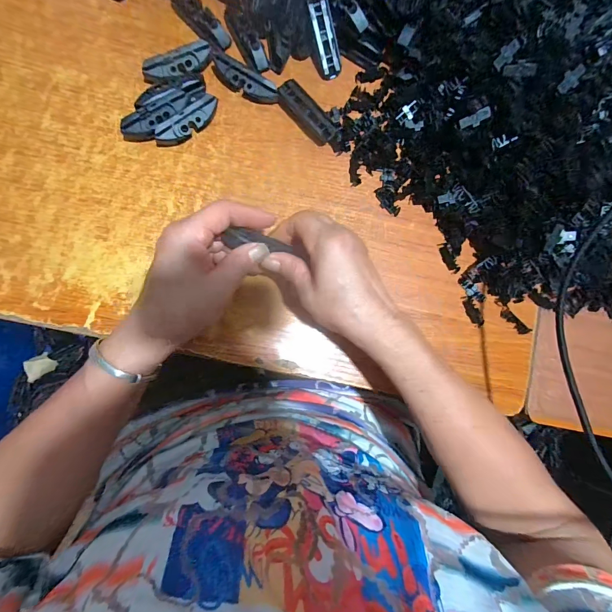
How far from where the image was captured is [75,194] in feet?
1.09

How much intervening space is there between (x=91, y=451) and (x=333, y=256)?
9.80 inches

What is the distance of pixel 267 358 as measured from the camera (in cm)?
34.4

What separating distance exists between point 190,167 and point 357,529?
0.35m

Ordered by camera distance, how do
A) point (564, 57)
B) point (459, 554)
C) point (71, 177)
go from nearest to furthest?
point (459, 554)
point (564, 57)
point (71, 177)

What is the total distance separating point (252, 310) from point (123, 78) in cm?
27.2

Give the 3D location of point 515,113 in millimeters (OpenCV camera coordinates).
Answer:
(188, -173, 303)

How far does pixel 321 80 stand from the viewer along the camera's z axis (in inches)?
14.43

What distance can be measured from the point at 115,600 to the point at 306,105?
40.9 cm

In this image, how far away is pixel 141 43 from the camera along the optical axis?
13.73 inches

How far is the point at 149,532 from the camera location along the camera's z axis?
0.20 m

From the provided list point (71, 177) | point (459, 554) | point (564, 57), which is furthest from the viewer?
point (71, 177)

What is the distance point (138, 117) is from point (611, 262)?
0.52 m

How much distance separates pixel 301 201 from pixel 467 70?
197 mm

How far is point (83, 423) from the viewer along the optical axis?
0.24m

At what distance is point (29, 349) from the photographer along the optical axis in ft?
2.60

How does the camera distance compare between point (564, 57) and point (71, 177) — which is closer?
point (564, 57)

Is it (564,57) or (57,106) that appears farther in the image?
(57,106)

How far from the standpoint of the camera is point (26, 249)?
322 millimetres

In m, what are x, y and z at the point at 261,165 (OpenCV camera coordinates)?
(-0.047, -0.148, 0.355)

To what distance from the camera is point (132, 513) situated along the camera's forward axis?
0.739ft

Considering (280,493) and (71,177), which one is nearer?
(280,493)

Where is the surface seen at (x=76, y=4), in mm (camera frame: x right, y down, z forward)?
(-239, -314, 352)
